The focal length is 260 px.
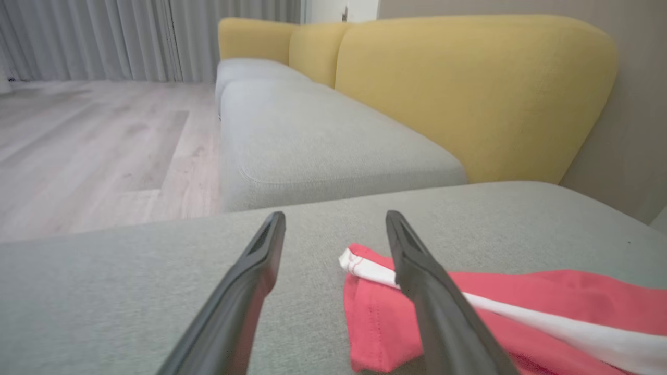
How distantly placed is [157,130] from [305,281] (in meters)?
1.749

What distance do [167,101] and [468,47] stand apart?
7.547ft

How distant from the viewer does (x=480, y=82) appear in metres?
0.634

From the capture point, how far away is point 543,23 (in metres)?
0.538

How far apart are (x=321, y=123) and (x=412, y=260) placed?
63.2 centimetres

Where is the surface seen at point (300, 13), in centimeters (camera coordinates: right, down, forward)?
(-40.6, -224.5, 301.7)

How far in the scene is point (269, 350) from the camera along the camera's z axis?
16.3 centimetres

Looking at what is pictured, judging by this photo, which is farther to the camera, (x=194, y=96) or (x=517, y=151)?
(x=194, y=96)

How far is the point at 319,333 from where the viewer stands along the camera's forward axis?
17.5cm

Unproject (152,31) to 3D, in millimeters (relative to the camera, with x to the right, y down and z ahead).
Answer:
(-1908, -1767, 2576)

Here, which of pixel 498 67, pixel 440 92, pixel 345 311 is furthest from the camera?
pixel 440 92

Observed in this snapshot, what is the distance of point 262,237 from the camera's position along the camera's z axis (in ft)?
0.299

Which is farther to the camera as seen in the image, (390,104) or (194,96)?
(194,96)

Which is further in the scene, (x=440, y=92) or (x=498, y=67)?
(x=440, y=92)

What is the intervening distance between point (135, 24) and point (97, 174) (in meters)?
2.480

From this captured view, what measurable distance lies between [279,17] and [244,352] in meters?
3.703

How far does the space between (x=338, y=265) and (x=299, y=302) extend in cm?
5.2

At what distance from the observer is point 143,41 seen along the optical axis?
8.524 ft

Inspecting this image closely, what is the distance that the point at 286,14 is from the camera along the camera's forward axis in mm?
2995

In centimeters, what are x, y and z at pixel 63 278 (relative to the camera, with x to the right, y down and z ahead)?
(-22.2, 6.5, 19.7)

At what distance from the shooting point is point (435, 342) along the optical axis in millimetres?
64

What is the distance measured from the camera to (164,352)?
0.508 feet

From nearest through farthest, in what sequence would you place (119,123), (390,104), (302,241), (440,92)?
(302,241), (440,92), (390,104), (119,123)
